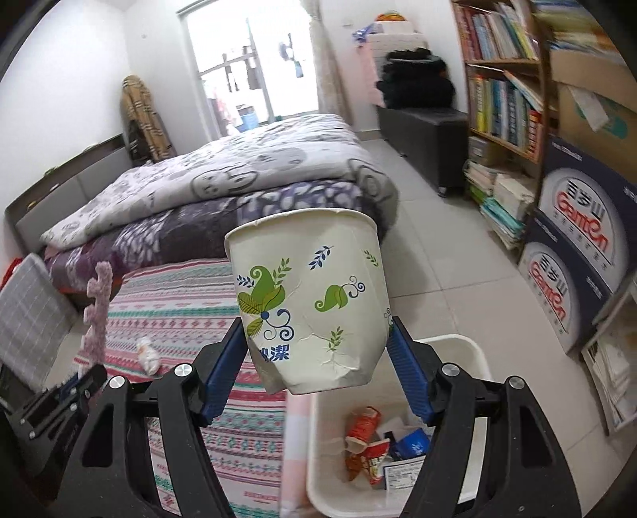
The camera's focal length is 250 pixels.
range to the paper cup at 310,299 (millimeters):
100
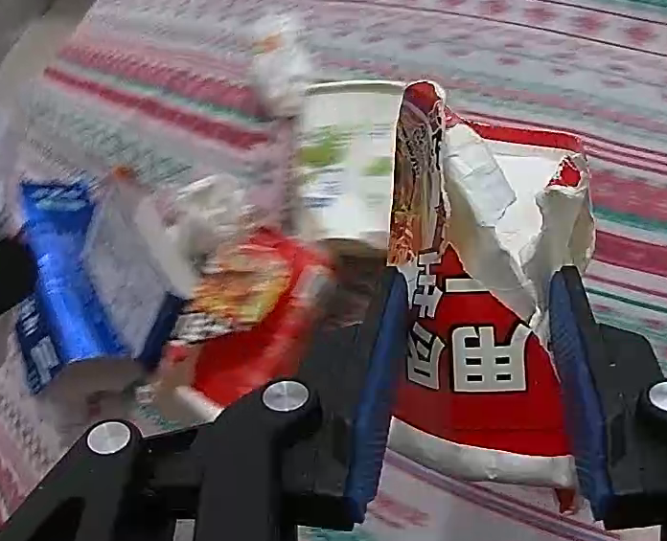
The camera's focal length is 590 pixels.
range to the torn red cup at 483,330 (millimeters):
108
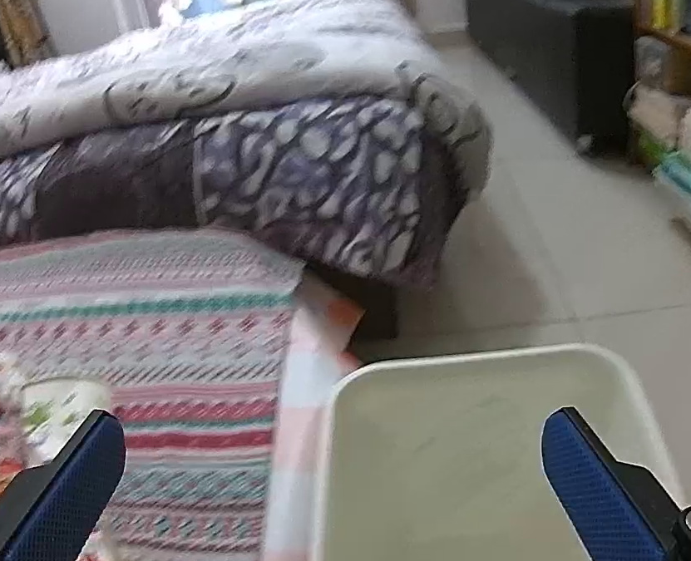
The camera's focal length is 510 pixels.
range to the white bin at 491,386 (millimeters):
373
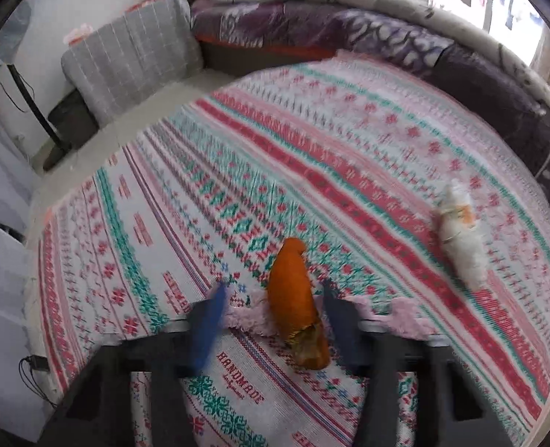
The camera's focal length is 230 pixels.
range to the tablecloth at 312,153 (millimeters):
196
